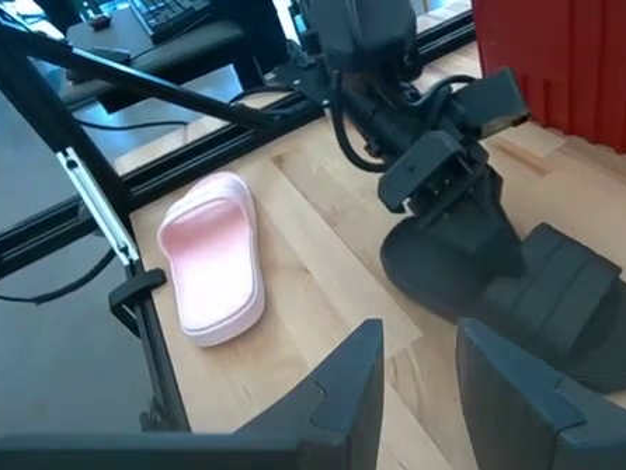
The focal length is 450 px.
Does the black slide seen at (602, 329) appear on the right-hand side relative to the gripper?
yes
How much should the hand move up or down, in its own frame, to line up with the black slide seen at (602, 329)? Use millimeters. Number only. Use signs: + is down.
107
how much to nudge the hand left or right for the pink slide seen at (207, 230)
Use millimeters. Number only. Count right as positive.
-197
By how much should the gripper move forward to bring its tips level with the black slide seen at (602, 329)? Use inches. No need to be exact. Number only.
7
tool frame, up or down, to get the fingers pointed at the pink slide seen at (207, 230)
down
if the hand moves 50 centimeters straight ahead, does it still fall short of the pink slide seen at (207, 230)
no
